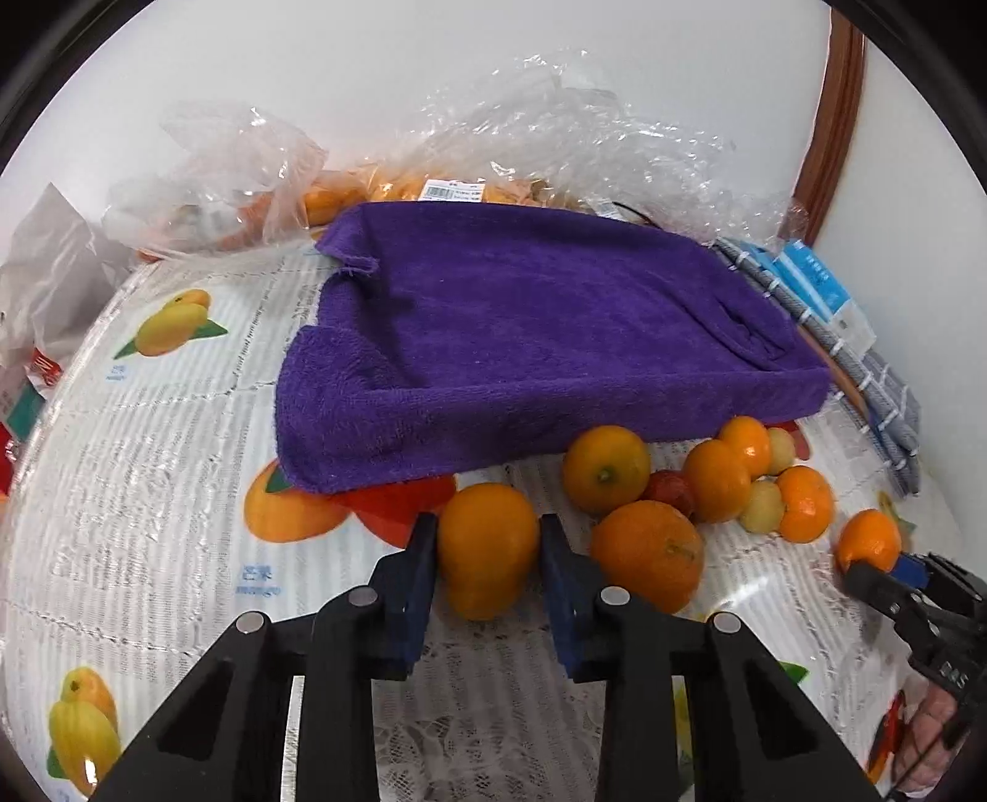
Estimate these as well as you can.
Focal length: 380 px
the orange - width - 2.8 cm
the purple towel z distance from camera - 19.1 cm
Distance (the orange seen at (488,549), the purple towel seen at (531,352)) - 11.9 cm
